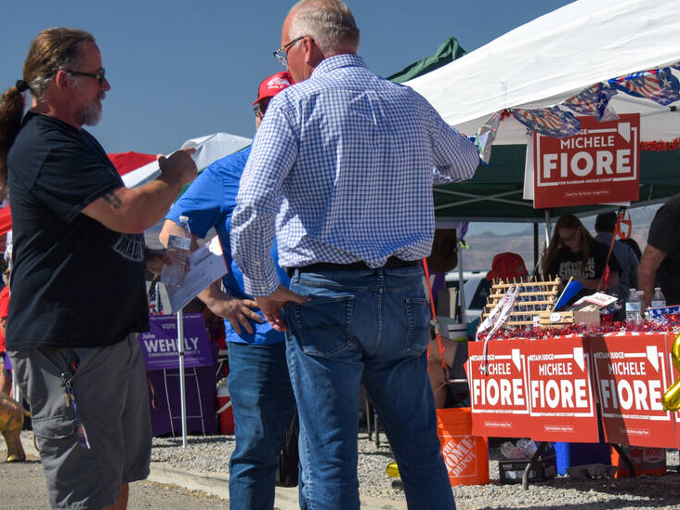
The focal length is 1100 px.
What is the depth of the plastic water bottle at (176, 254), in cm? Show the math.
Opposite edges: (183, 216), (172, 286)
True span ≈ 26.9 cm
Span in the image = √((183 - 172)² + (286 - 216)²) = 71 px
Distance from the camera = focal length × true span / span in the image = 1100 × 26.9 / 71 = 416.8 cm
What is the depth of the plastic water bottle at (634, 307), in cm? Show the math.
Opposite edges: (632, 288), (632, 320)
True span ≈ 17.8 cm
Span in the image = 320 - 288 = 32 px
Distance from the camera = focal length × true span / span in the image = 1100 × 17.8 / 32 = 611.9 cm
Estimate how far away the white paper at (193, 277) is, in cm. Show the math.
Opposite edges: (166, 293), (224, 258)
True span ≈ 26.1 cm
Span in the image = √((224 - 166)² + (293 - 258)²) = 68 px
Distance from the camera = focal length × true span / span in the image = 1100 × 26.1 / 68 = 422.2 cm
